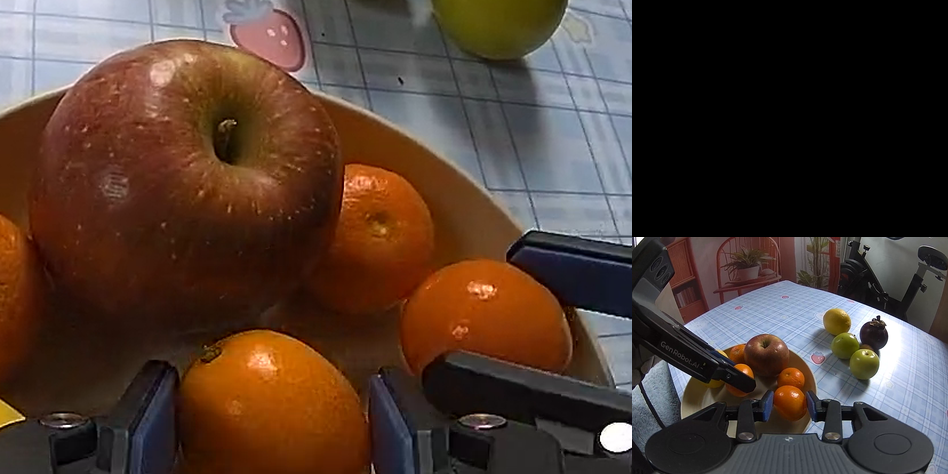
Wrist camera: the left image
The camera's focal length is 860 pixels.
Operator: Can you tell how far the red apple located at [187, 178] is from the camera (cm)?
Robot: 15.3 centimetres
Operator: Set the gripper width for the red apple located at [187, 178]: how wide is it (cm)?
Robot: 6.0 centimetres
